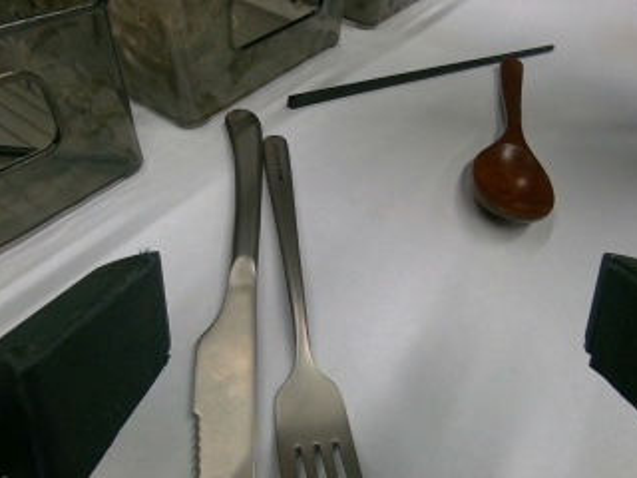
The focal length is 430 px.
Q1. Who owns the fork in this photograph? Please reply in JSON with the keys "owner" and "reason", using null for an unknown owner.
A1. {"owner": null, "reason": "The owner of the fork cannot be determined from the photograph."}

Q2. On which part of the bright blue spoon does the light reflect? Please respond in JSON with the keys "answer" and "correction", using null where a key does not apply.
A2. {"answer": null, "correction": "The spoon is not bright blue; it is reddish-brown."}

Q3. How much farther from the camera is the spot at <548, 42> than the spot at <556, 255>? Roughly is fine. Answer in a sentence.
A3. Behind the spot at <556, 255>, at a greater camera distance, sits the spot at <548, 42>, by 15 cm.

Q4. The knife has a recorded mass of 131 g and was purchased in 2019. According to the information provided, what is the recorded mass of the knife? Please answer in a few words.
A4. 131 g

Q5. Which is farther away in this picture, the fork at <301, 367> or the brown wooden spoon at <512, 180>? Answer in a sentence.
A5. Between the fork at <301, 367> and the brown wooden spoon at <512, 180>, the more distant from the lens is the brown wooden spoon.

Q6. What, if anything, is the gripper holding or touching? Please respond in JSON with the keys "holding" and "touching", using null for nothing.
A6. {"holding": null, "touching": null}

